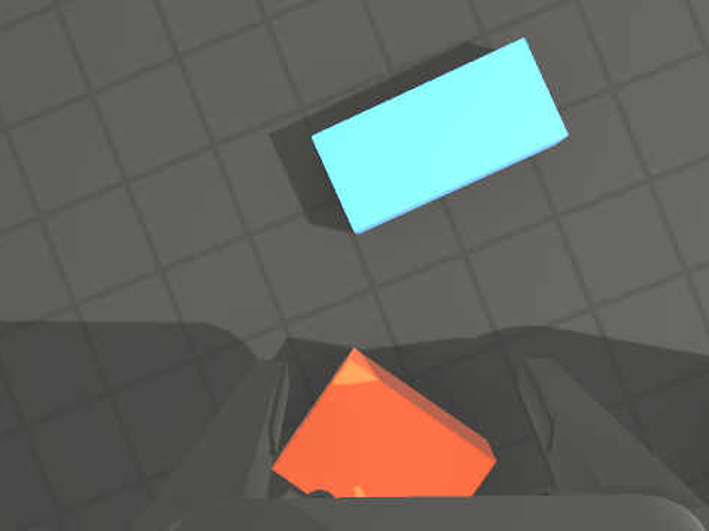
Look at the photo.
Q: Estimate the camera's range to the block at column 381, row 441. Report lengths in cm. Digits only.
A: 16.4
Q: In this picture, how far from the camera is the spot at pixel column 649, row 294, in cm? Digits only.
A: 17.7
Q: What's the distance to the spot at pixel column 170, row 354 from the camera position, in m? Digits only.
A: 0.187
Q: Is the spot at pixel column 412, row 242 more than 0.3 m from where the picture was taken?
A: No.
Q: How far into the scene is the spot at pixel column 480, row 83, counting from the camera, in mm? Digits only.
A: 166
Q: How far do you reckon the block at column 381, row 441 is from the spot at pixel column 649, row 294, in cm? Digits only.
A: 8.5
